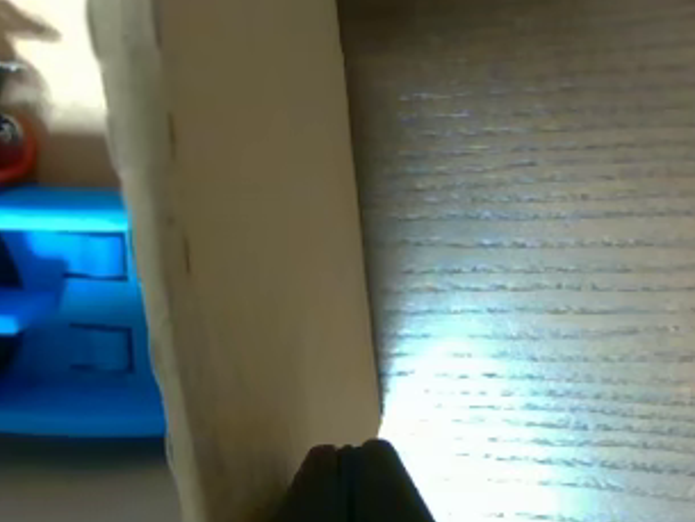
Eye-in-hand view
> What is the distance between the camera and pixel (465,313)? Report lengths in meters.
0.170
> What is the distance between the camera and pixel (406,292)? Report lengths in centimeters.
17.0
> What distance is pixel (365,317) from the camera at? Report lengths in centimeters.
16.6
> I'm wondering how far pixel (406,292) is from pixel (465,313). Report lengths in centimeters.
1.4
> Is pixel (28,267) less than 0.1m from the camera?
no
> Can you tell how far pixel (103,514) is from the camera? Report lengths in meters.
0.158
